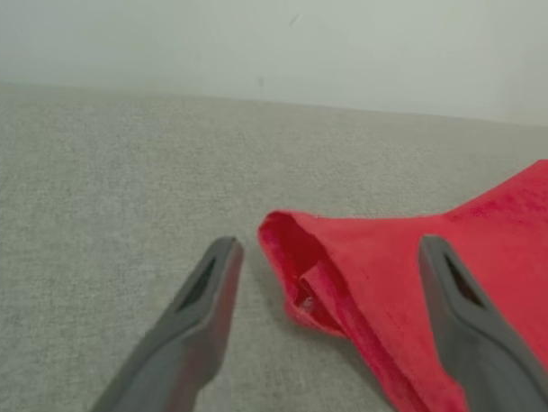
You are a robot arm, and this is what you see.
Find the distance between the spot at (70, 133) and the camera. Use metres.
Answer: 0.26 m.
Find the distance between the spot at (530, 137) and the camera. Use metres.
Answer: 0.40 m.
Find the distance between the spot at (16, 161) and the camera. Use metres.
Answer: 0.23 m.
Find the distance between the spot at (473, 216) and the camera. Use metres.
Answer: 0.22 m.
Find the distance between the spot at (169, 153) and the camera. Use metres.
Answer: 0.26 m.
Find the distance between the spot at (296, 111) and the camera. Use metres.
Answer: 0.34 m.
